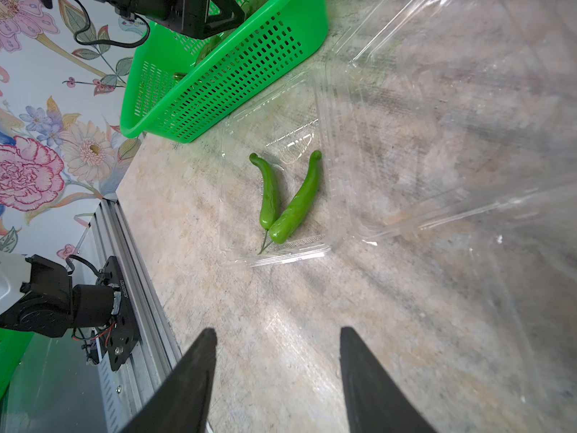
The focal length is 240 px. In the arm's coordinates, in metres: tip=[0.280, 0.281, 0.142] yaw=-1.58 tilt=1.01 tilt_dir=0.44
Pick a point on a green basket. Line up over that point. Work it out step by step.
Green basket: pixel (170, 109)
Going straight down, the gripper lands at: (369, 333)
Offset right in the image ≈ -0.221 m
Offset up in the image ≈ 0.268 m
Image right, in the arm's axes = (cos(yaw), sin(yaw)) = (cos(-1.58), sin(-1.58)) = (-0.009, -1.000)
Image up, in the arm's axes = (-sin(yaw), cos(yaw)) = (1.000, -0.009)
Move = offset right · image right + offset up · image up = -0.221 · (-0.009, -1.000) + 0.268 · (1.000, -0.009) = (0.270, 0.219) m
Target = tip + move = (0.280, 0.281) + (0.270, 0.219) = (0.550, 0.500) m
Distance to move = √(0.270² + 0.219²) = 0.348 m
Lined up before the move (within 0.02 m)? 0.348 ≥ 0.02, so no
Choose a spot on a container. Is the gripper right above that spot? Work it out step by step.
Container: pixel (274, 128)
Going straight down, the gripper lands at: (369, 333)
Offset right in the image ≈ -0.092 m
Offset up in the image ≈ 0.229 m
Image right, in the arm's axes = (cos(yaw), sin(yaw)) = (cos(-1.58), sin(-1.58)) = (-0.009, -1.000)
Image up, in the arm's axes = (-sin(yaw), cos(yaw)) = (1.000, -0.009)
Move = offset right · image right + offset up · image up = -0.092 · (-0.009, -1.000) + 0.229 · (1.000, -0.009) = (0.230, 0.090) m
Target = tip + move = (0.280, 0.281) + (0.230, 0.090) = (0.510, 0.371) m
Distance to move = √(0.230² + 0.090²) = 0.247 m
Lined up (within 0.02 m)? 0.247 ≥ 0.02, so no
